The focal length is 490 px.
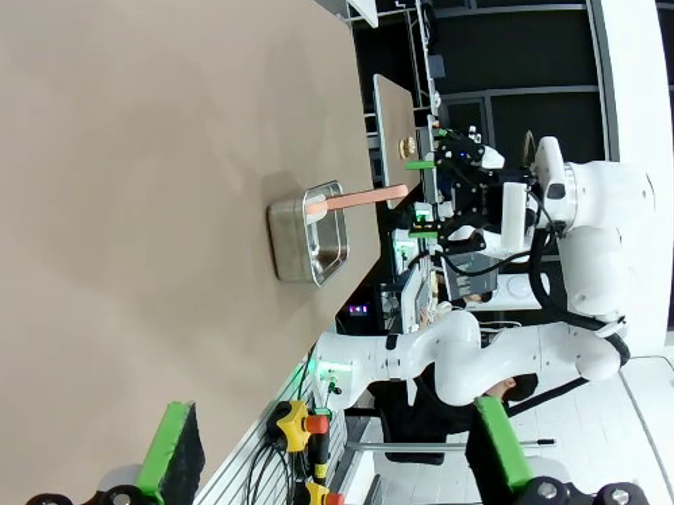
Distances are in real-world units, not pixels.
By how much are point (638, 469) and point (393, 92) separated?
9.043 ft

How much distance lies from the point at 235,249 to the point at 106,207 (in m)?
0.208

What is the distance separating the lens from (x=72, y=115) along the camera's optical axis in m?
0.311

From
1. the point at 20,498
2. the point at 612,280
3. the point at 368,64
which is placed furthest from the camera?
the point at 368,64

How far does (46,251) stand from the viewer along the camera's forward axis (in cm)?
28.5

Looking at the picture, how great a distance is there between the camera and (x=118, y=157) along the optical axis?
35.9 cm

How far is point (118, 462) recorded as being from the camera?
1.061 ft

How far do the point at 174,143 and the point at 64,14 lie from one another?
0.169 metres

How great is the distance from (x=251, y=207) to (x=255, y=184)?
34mm

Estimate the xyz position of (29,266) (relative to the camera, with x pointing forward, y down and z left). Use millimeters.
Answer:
(268, 7, 195)

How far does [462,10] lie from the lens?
13.848 ft

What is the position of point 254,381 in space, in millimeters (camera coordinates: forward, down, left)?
(553, 150, 96)

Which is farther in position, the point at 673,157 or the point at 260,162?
the point at 673,157

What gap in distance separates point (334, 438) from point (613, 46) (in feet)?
13.436

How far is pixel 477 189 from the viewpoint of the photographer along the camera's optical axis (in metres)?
0.599

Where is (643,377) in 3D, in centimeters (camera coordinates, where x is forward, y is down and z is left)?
(351.6, 102.9, -261.7)

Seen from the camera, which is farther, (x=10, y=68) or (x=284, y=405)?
(x=284, y=405)

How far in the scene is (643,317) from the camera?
3955 mm

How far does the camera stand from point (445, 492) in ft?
8.566

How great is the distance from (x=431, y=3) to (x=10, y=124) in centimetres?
482.5

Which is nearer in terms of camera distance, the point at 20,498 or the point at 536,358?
the point at 20,498

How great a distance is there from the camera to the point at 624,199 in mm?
565

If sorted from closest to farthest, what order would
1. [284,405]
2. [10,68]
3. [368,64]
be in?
[10,68]
[284,405]
[368,64]
